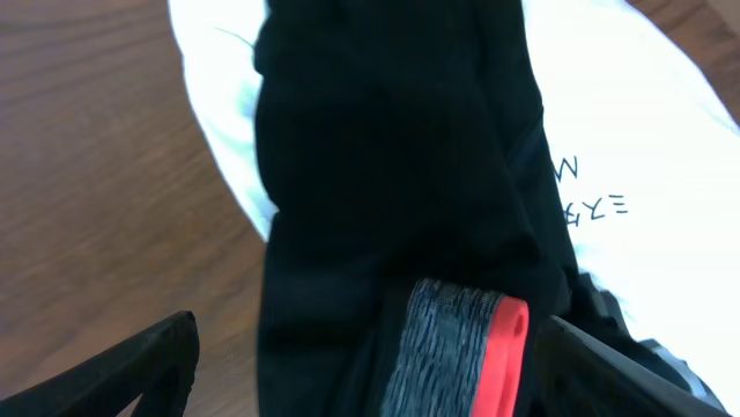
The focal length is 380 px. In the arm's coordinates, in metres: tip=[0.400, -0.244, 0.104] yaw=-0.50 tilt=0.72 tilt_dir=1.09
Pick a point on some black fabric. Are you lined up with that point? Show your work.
Black fabric: pixel (382, 174)
Spot straight below the gripper: (368, 334)
Error right in the image ≈ 0.006 m
Error up in the image ≈ 0.081 m
Image right, in the arm's axes = (cos(yaw), sin(yaw)) = (cos(-0.50), sin(-0.50)) = (0.878, -0.479)
Image up, in the arm's axes = (-sin(yaw), cos(yaw)) = (0.479, 0.878)
Move = error right × image right + error up × image up = 0.006 × (0.878, -0.479) + 0.081 × (0.479, 0.878) = (0.044, 0.068) m
Target = tip + move = (0.400, -0.244) + (0.044, 0.068) = (0.444, -0.176) m
Distance to move = √(0.044² + 0.068²) = 0.081 m
Lined up (within 0.02 m)? 0.081 ≥ 0.02, so no
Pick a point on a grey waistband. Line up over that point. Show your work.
Grey waistband: pixel (445, 346)
Spot straight below the gripper: (368, 334)
Error right in the image ≈ 0.030 m
Error up in the image ≈ -0.004 m
Image right, in the arm's axes = (cos(yaw), sin(yaw)) = (cos(-0.50), sin(-0.50)) = (0.878, -0.479)
Image up, in the arm's axes = (-sin(yaw), cos(yaw)) = (0.479, 0.878)
Move = error right × image right + error up × image up = 0.030 × (0.878, -0.479) + (-0.004) × (0.479, 0.878) = (0.024, -0.018) m
Target = tip + move = (0.400, -0.244) + (0.024, -0.018) = (0.424, -0.262) m
Distance to move = √(0.024² + (-0.018)²) = 0.030 m
Lined up before the move (within 0.02 m)? 0.030 ≥ 0.02, so no
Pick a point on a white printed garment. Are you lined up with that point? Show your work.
White printed garment: pixel (648, 151)
Spot straight below the gripper: (368, 334)
Error right in the image ≈ 0.168 m
Error up in the image ≈ 0.104 m
Image right, in the arm's axes = (cos(yaw), sin(yaw)) = (cos(-0.50), sin(-0.50)) = (0.878, -0.479)
Image up, in the arm's axes = (-sin(yaw), cos(yaw)) = (0.479, 0.878)
Move = error right × image right + error up × image up = 0.168 × (0.878, -0.479) + 0.104 × (0.479, 0.878) = (0.197, 0.011) m
Target = tip + move = (0.400, -0.244) + (0.197, 0.011) = (0.597, -0.233) m
Distance to move = √(0.197² + 0.011²) = 0.197 m
Lined up (within 0.02 m)? 0.197 ≥ 0.02, so no
